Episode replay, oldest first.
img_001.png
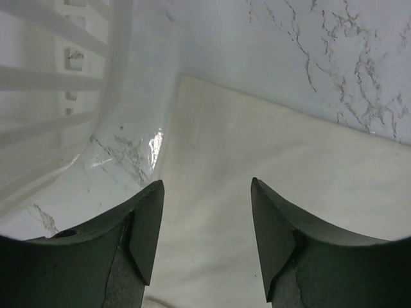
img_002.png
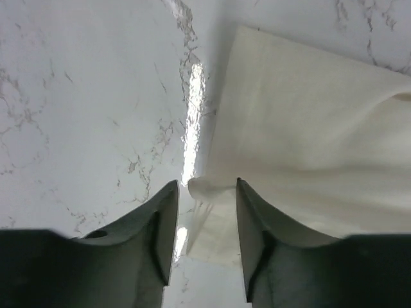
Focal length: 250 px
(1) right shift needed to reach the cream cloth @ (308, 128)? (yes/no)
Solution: yes
